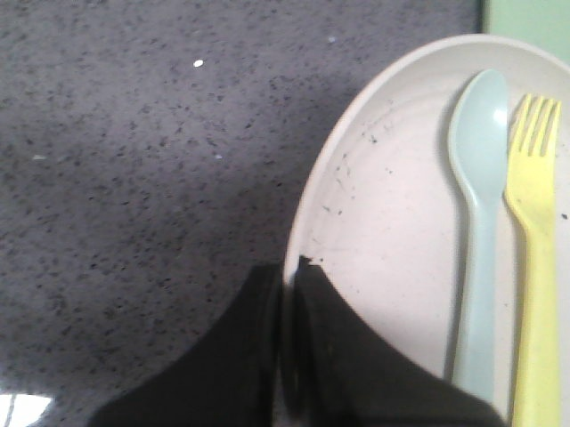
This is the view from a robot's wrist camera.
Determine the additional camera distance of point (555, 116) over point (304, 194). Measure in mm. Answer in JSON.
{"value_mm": 67}
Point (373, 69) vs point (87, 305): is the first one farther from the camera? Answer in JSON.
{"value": true}
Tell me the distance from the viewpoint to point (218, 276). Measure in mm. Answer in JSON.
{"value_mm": 207}
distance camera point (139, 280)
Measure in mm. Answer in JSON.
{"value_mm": 194}
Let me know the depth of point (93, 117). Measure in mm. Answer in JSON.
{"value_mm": 203}
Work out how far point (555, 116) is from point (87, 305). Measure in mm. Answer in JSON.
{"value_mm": 213}
